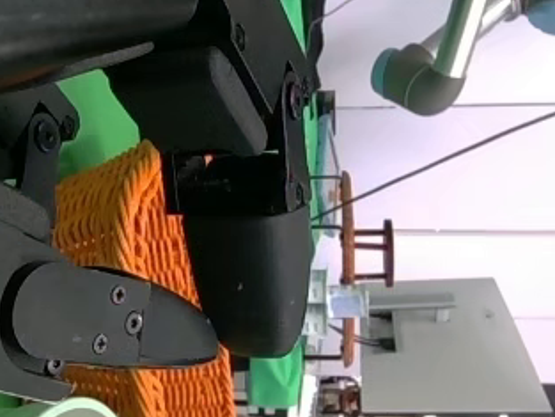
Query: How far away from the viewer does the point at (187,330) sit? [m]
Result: 0.142m or so.
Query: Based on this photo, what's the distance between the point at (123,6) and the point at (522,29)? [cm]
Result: Around 207.9cm, point to point.
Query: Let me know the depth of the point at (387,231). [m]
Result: That's 1.345m.
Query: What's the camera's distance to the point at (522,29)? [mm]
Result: Close to 1985mm.
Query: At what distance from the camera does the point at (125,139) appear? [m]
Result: 0.561m or so.
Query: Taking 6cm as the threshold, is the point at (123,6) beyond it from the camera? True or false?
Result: True.
